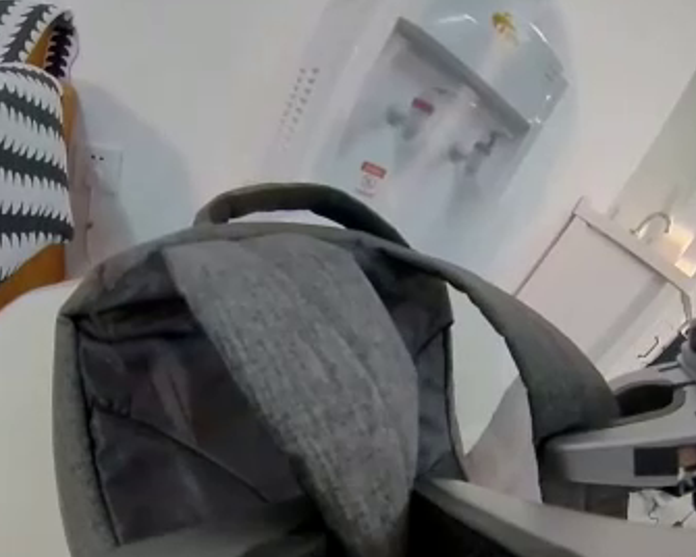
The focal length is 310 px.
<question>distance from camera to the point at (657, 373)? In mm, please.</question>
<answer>Roughly 141 millimeters from the viewpoint.</answer>
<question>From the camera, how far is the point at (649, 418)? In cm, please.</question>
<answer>Around 11 centimeters.</answer>
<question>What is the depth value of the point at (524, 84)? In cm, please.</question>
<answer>About 35 centimeters.</answer>
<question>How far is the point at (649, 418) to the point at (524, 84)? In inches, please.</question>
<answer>roughly 16 inches</answer>
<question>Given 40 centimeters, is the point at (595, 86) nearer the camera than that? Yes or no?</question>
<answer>No.</answer>
